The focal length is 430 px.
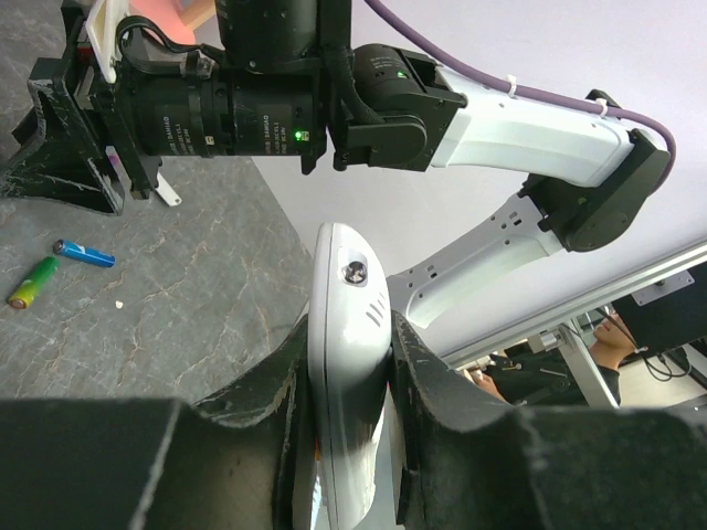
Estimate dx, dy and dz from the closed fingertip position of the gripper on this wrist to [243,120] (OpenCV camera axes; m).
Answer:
(-0.066, -0.104, 0.103)

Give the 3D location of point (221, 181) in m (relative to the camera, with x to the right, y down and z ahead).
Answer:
(-0.193, -0.117, 0.601)

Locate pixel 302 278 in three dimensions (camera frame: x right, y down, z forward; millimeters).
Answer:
(-95, 21, 709)

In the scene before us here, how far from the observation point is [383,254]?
0.838m

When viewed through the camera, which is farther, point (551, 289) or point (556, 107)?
point (551, 289)

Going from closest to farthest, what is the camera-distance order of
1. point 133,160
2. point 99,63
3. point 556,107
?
point 99,63
point 133,160
point 556,107

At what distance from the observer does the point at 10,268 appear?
0.268 metres

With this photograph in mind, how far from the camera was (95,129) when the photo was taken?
233mm

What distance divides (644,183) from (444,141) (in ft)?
0.662

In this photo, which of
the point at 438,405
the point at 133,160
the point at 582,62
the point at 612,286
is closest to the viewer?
the point at 438,405

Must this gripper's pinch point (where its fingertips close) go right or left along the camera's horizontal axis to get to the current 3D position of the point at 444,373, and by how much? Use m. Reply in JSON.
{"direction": "right", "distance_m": 0.021}

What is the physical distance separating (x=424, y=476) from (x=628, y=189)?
38.6 cm

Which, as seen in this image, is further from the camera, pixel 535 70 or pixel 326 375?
pixel 535 70

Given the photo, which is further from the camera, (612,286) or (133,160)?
(612,286)

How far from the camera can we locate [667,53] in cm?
68.5

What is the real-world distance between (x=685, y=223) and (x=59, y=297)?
93.6 cm

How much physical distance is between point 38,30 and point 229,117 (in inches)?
11.67

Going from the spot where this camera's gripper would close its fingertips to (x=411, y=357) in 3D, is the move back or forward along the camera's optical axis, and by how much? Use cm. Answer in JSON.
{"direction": "back", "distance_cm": 4.5}

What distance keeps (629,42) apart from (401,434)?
82.1 cm

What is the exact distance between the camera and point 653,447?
0.032m

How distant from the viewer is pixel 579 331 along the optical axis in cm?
104.4

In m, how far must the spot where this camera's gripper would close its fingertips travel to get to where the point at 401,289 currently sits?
0.350

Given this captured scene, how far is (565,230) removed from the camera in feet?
1.366

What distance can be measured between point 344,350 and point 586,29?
0.800m

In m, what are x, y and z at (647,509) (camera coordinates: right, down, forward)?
(0.020, 0.017, 0.029)

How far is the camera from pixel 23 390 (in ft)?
0.796

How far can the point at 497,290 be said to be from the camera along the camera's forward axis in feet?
2.773
